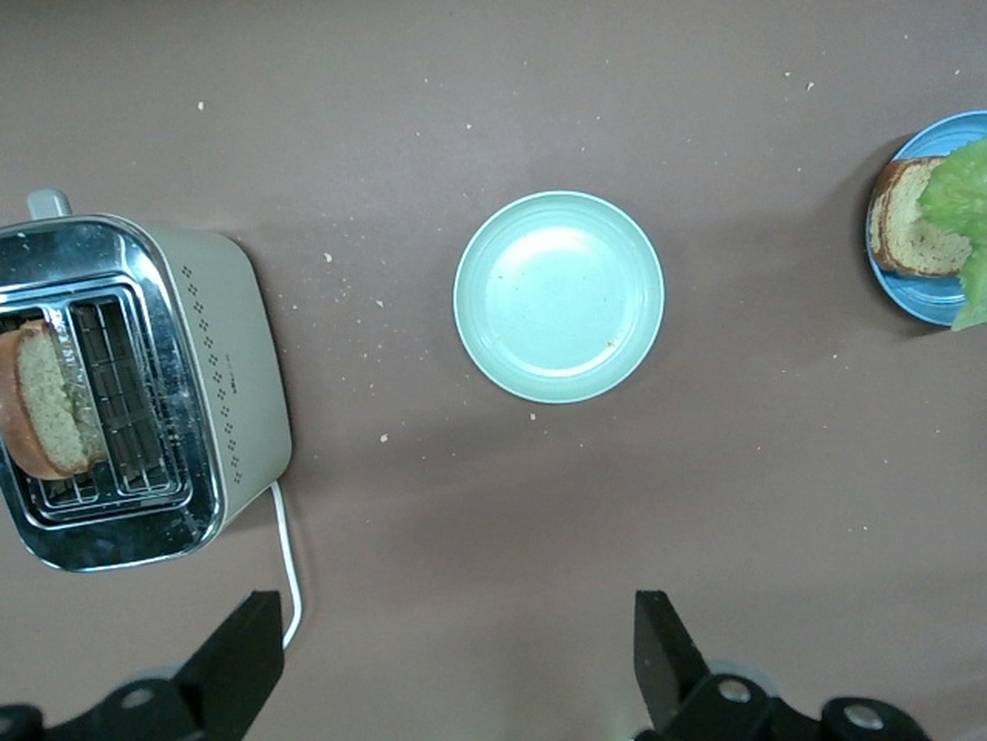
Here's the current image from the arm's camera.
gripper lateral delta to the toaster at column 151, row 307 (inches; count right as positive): -8.9
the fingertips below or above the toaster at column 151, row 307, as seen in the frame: below
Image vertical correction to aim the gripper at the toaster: up
